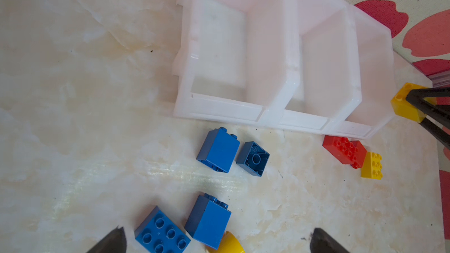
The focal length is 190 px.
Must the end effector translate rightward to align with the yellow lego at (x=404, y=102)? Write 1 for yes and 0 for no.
1
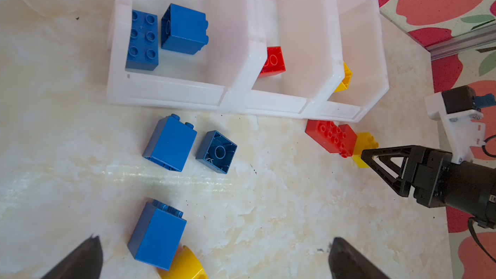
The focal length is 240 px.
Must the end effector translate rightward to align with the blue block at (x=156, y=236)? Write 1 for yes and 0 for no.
0
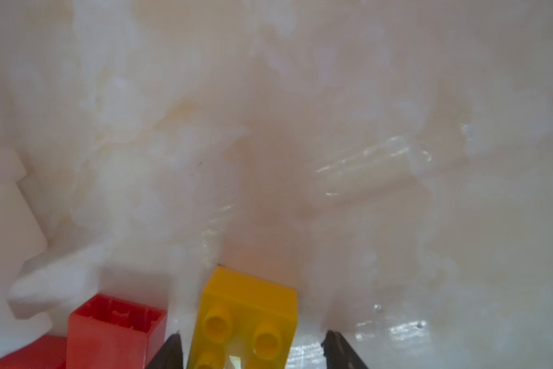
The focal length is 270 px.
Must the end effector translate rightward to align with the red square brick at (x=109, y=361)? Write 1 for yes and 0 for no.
0
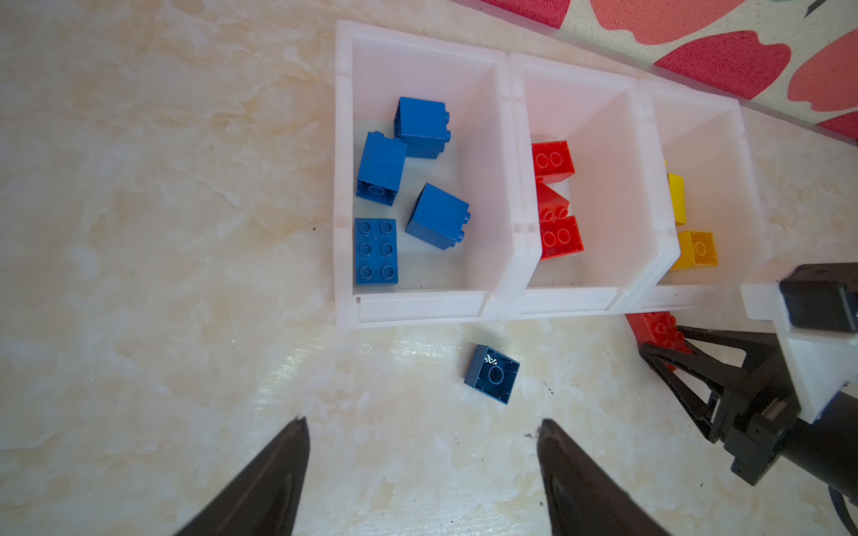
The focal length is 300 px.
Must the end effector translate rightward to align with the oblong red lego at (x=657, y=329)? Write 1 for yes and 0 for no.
1
